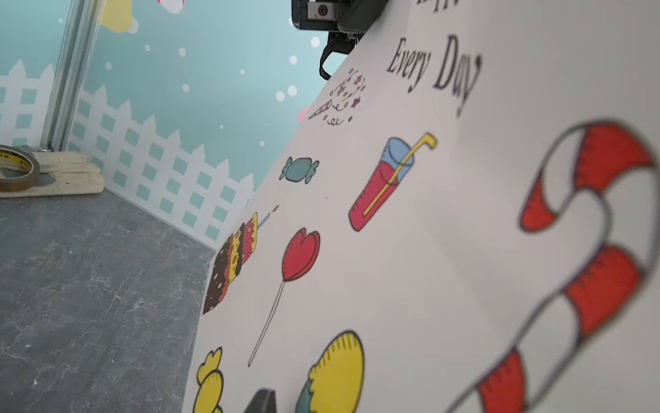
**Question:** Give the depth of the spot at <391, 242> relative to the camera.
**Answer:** 100 millimetres

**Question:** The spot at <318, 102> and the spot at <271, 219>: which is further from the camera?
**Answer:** the spot at <318, 102>

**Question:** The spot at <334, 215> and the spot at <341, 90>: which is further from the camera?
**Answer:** the spot at <341, 90>

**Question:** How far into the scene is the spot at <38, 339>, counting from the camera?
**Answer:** 382 millimetres

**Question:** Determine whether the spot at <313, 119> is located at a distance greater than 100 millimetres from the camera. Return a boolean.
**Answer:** true

